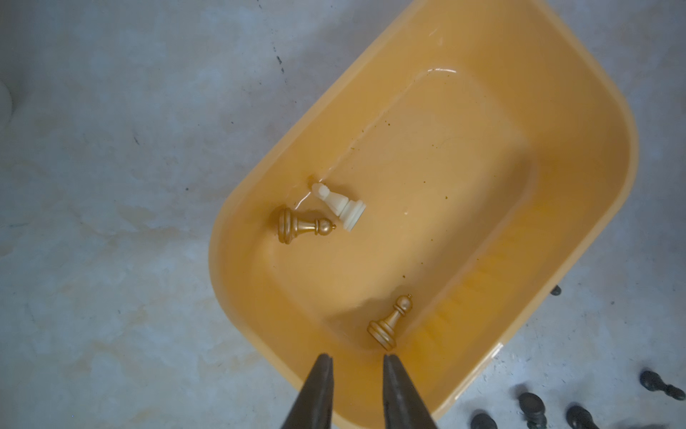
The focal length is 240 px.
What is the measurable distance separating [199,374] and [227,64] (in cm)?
22.9

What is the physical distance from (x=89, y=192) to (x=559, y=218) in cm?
34.1

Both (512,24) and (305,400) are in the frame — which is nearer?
(305,400)

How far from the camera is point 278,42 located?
0.192 metres

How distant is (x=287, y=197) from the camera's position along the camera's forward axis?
0.581ft

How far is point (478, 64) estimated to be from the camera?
183mm

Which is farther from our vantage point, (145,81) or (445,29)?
(145,81)

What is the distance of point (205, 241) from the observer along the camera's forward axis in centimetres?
18.7

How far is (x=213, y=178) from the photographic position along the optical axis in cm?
18.8

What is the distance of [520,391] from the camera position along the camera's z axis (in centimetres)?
20.3

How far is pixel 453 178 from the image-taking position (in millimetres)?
197

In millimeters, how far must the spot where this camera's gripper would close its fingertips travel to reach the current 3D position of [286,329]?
72

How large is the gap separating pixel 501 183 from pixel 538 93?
2.47 inches

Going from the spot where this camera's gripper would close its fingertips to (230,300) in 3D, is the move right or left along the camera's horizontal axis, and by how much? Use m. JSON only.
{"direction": "left", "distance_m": 0.063}

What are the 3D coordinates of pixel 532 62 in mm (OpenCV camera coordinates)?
(121, -98, 158)

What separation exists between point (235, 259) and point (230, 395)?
117mm

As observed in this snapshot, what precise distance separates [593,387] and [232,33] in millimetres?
410

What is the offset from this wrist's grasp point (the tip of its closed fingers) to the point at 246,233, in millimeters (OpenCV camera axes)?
(-66, -44, 59)

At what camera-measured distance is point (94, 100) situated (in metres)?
0.183

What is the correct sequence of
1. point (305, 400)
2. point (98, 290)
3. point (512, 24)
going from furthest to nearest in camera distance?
point (98, 290) > point (512, 24) > point (305, 400)

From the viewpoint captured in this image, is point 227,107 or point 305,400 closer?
point 305,400

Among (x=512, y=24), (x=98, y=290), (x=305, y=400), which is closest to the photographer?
(x=305, y=400)

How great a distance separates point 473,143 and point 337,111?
12.2cm

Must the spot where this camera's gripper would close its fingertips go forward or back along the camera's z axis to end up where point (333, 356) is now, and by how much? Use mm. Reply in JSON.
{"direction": "forward", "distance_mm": 78}

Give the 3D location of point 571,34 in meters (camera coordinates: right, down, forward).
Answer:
(0.127, -0.101, 0.137)

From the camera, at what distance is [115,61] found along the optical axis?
0.185 meters

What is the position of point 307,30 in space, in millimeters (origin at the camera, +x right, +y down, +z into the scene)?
(-33, -145, 193)
